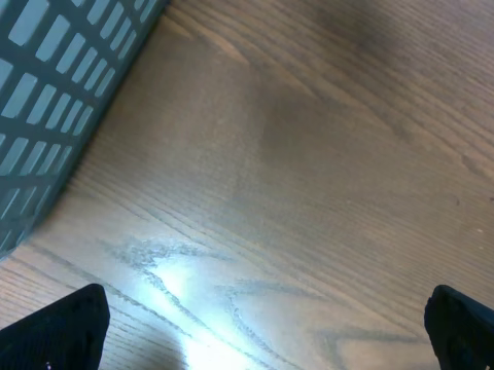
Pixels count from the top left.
left-right and up-down from the gripper axis to the large grey plastic basket at pixel 33,56	left 4.9 in, then up 2.2 in
the large grey plastic basket at pixel 33,56 ahead of fingertips along the tool axis	4.6 in
